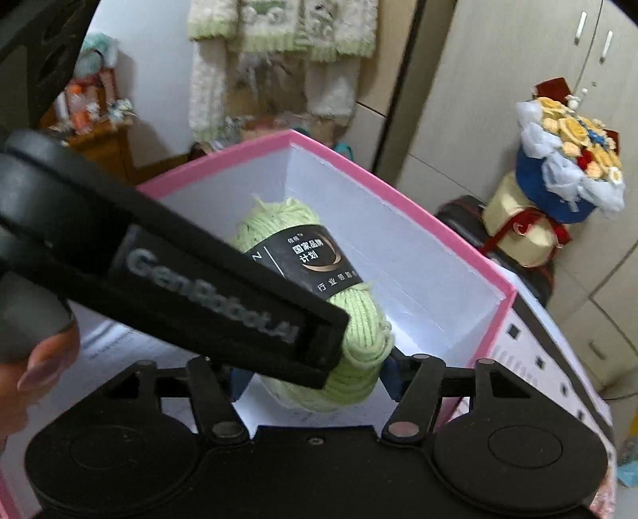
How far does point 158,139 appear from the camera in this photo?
1.213 m

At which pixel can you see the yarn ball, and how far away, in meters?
(359, 339), 0.119 meters

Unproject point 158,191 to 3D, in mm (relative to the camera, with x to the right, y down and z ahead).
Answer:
(-103, -56, 172)

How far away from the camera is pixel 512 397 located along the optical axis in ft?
0.222

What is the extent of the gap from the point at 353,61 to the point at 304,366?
3.509ft

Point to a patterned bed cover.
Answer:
(550,359)

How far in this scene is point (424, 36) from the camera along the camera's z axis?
0.679m

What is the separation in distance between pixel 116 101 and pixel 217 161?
112.9 cm

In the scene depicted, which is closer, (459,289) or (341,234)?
(459,289)

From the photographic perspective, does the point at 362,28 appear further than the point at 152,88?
No

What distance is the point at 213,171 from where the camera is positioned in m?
0.196

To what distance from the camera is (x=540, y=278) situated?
545mm

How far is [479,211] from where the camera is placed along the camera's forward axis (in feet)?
2.142

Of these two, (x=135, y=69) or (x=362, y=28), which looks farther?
(x=135, y=69)

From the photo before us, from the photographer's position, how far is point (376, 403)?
0.682ft

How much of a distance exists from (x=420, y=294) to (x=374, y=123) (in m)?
0.967

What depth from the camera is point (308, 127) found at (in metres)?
0.942

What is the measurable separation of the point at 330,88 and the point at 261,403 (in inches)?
40.94

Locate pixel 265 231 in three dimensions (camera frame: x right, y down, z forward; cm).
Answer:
(-2.4, -2.2, 14.4)
